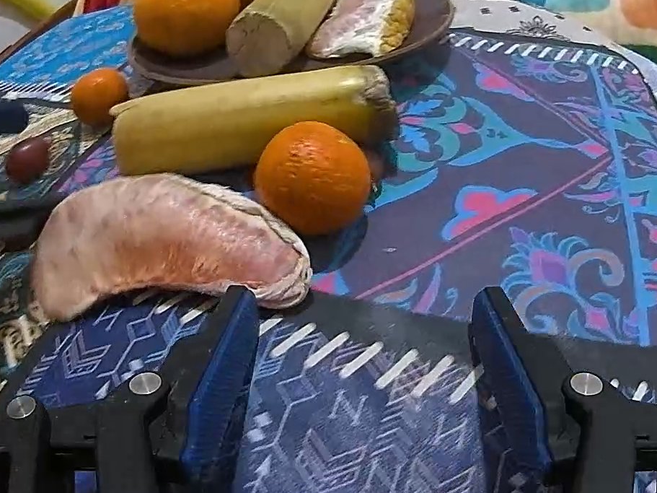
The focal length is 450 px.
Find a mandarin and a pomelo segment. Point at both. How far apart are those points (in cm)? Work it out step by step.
Mandarin: pixel (312, 177), depth ≈ 13.0 cm
Pomelo segment: pixel (166, 241), depth ≈ 12.5 cm
Difference across the image ≈ 4.8 cm
Depth difference = 13.0 − 12.5 = 0.5 cm
Total distance = √(difference across the image² + depth difference²) = √(4.8² + 0.5²) = 4.8 cm
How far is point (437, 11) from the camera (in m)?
0.239
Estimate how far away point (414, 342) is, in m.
0.120
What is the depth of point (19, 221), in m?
0.120
